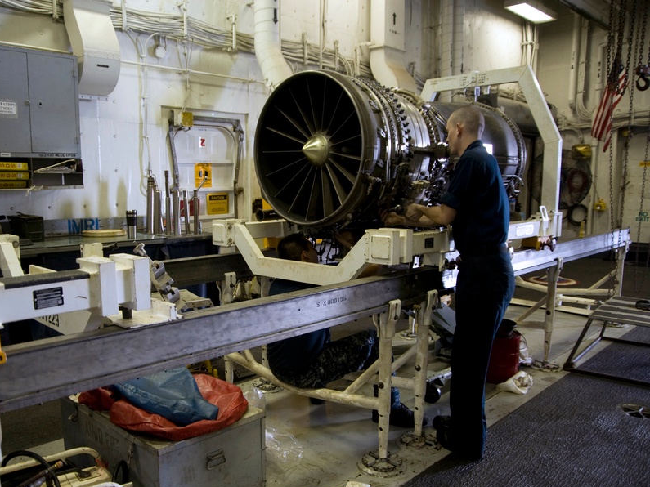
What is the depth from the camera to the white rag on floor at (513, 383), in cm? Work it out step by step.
Edge pixels: (498, 390), (526, 372)
Real span parallel to the image plane ≈ 20.5 cm
Span in pixels = √((526 − 498)² + (390 − 372)²) = 33 px
Focal length ≈ 550 px
Depth = focal length × real span ÷ span in pixels = 550 × 20.5 ÷ 33 = 341.7 cm
